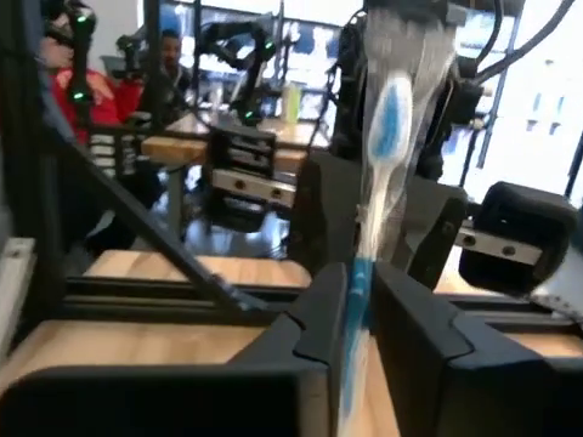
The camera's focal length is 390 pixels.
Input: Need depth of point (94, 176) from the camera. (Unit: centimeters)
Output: 43.7 cm
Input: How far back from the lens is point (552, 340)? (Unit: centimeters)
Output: 52.0 cm
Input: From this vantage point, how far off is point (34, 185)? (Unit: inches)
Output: 16.9 in
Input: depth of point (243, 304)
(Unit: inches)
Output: 19.8 in
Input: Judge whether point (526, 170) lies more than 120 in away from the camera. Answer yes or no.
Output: yes
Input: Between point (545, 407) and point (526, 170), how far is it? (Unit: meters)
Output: 4.776 m
